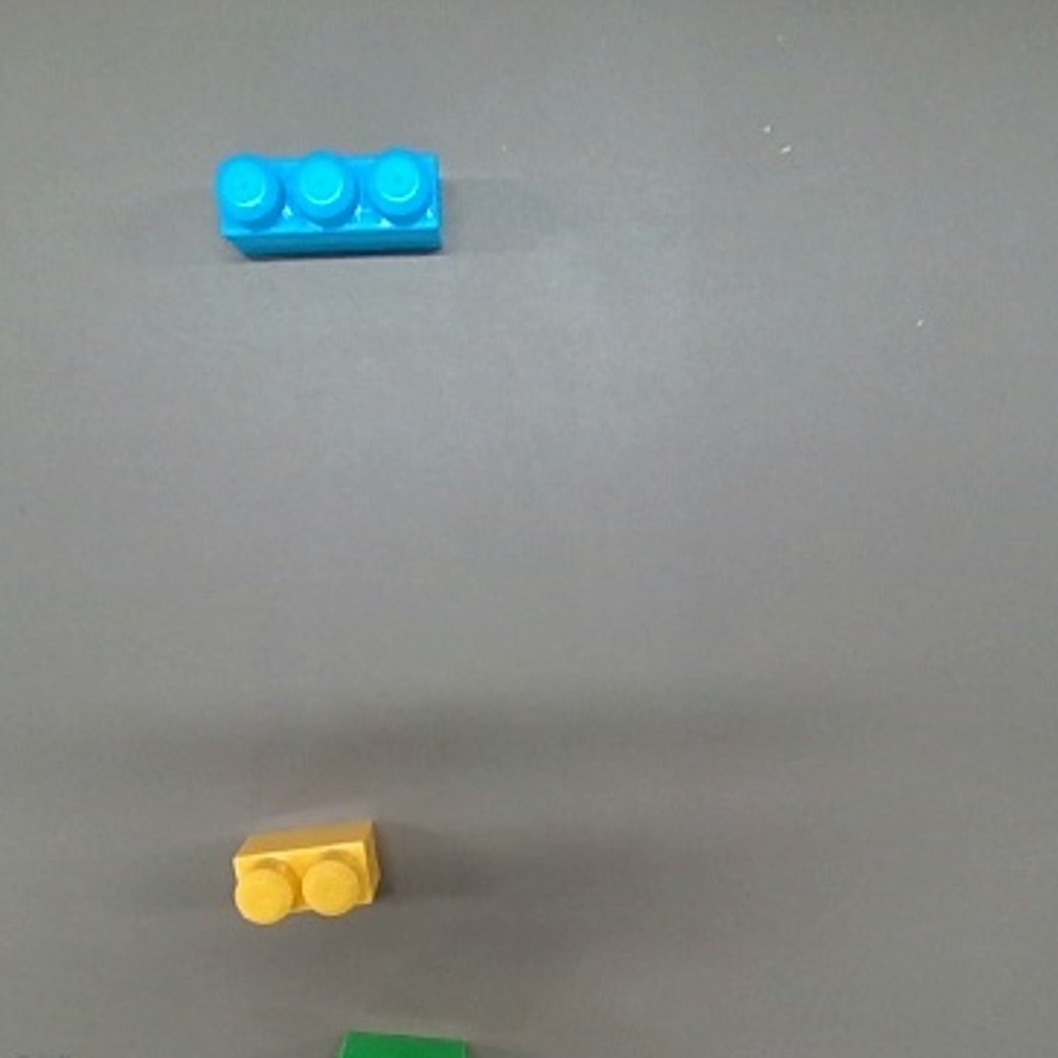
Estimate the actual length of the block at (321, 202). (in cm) 9.3 centimetres.
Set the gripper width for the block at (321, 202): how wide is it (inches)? 1.7 inches.
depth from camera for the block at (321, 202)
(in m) 0.463 metres.
